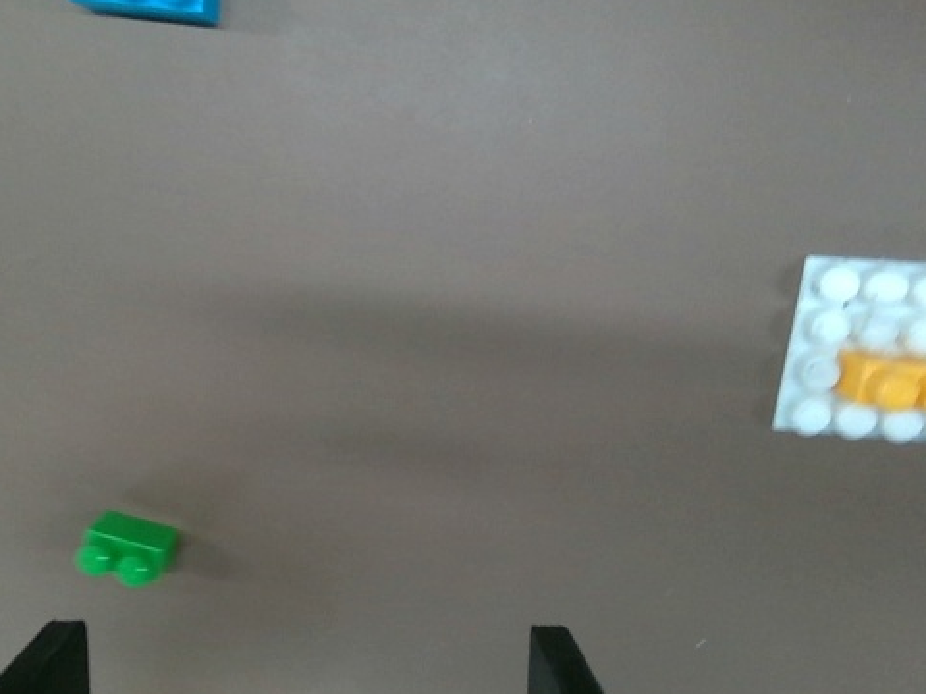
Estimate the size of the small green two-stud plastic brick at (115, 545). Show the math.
Actual span ≈ 7.2 cm
Opposite edges: (83, 537), (172, 561)
Apparent span = √((172 - 83)² + (561 - 537)²) = 92 px
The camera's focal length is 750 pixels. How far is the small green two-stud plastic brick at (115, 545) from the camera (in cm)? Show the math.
Distance = focal length · actual span / apparent span = 750 · 7.2 / 92 = 58.7 cm
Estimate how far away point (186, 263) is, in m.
0.562
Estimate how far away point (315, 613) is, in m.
0.624
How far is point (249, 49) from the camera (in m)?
0.521
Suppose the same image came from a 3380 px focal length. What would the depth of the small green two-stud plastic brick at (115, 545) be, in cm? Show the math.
Distance = focal length · actual span / apparent span = 3380 · 7.2 / 92 = 264.5 cm
